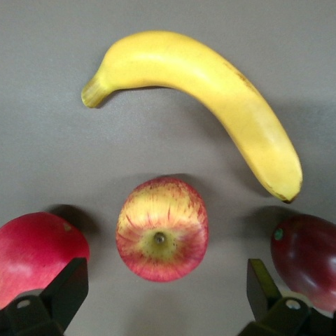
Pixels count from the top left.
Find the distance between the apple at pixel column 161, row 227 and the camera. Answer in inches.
7.2 in.

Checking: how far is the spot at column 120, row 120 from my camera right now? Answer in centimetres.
23.7 cm.

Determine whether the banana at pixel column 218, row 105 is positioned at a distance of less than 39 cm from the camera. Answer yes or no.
Yes.

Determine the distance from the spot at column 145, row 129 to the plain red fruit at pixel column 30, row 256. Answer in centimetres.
13.1 cm.

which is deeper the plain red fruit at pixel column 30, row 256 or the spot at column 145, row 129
The spot at column 145, row 129.

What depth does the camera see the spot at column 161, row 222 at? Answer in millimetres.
182 mm.

